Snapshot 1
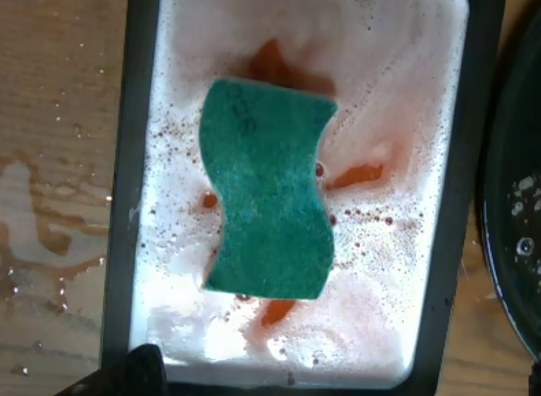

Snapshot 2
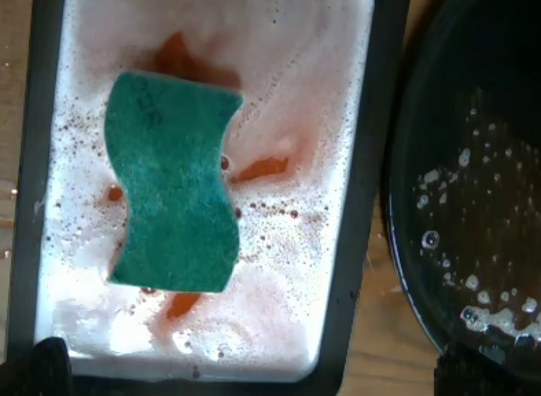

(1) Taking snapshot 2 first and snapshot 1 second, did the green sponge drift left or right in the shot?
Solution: Right.
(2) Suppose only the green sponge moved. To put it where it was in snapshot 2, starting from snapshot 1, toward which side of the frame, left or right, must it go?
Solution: Left.
